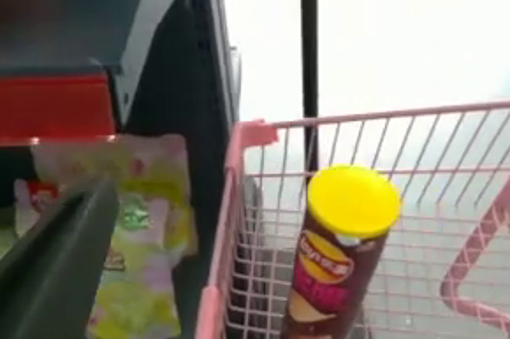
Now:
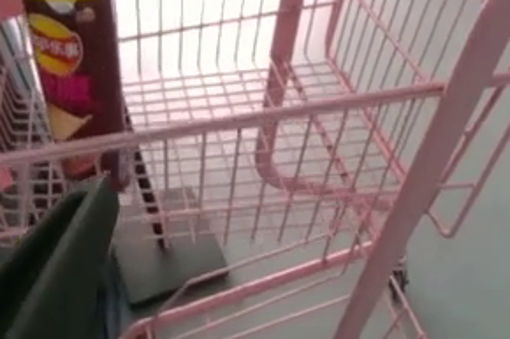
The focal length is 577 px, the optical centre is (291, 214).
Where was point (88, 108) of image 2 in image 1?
[335, 309]
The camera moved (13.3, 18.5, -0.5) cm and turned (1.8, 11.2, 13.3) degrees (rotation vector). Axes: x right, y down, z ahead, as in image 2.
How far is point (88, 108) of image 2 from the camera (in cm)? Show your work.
Match in image 1: (335, 309)
Lens distortion: small
With the camera's turn undone = (335, 309) rotated by (-1.8, -11.2, -13.3) degrees = (246, 328)
Disparity in y = 328 − 108 = 220 px
Pixels from centre = 328 − 214 = 114 px
Depth = (focal length × move down − pixels from centre × move ahead) ÷ disparity = (577 × 18.5 − 114 × (-0.5)) ÷ 220 = (10674.5 − (-57)) ÷ 220 = 10731.5 ÷ 220 = 48.8 cm
